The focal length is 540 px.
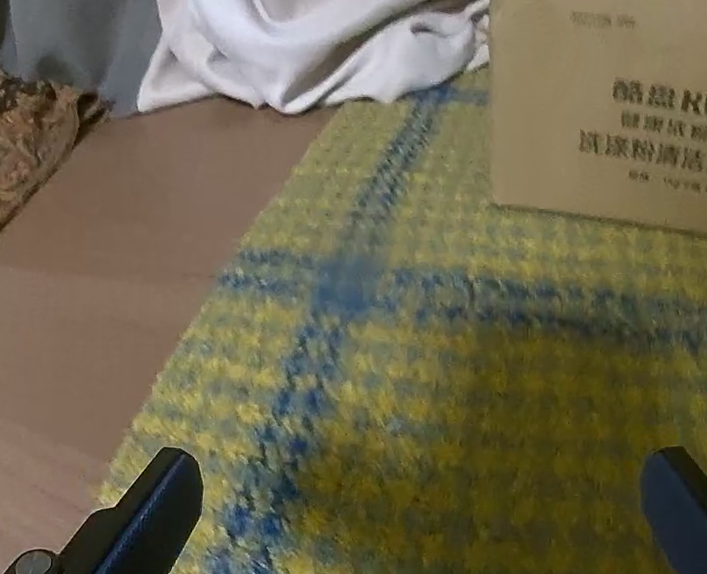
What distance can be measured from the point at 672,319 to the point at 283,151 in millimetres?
321

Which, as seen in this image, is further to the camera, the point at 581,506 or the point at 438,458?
the point at 438,458

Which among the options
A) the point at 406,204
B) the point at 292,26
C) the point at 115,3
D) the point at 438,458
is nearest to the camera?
the point at 438,458

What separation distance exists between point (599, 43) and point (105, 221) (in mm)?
372

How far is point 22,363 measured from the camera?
292mm

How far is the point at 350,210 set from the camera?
344 mm

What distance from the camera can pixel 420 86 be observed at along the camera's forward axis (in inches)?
18.76

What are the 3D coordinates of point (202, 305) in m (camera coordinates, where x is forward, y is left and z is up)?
(0.296, 0.086, -0.010)

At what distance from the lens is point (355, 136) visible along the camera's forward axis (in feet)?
1.393

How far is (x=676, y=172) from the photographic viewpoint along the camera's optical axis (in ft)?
0.845

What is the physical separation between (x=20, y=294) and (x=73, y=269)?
0.049m

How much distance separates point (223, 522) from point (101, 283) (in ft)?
0.682

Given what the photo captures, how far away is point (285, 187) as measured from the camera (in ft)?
1.249

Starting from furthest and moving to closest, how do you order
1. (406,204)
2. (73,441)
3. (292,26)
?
(292,26) → (406,204) → (73,441)

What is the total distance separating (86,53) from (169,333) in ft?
1.753

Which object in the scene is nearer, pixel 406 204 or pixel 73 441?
pixel 73 441

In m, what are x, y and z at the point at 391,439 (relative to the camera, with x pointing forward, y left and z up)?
(0.215, -0.015, -0.063)

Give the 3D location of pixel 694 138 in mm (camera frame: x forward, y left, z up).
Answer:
(239, -180, 82)

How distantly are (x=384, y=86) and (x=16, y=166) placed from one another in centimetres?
41.1

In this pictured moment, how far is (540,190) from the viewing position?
0.303 m

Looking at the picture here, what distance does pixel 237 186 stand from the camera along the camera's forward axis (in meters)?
0.402

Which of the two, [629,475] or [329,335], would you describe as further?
[329,335]

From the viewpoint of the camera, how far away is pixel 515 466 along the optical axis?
0.196 m
